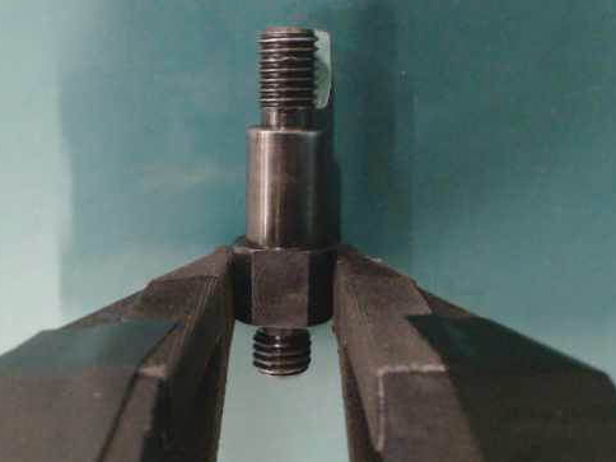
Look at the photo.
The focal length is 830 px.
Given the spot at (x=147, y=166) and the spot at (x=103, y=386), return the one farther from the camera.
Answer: the spot at (x=147, y=166)
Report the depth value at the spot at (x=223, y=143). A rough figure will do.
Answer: 16cm
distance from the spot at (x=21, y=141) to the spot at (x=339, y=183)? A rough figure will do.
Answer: 6cm
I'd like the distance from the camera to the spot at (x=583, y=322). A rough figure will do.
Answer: 17cm
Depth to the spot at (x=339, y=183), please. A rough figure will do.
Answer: 16cm
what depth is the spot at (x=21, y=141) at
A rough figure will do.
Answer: 16cm
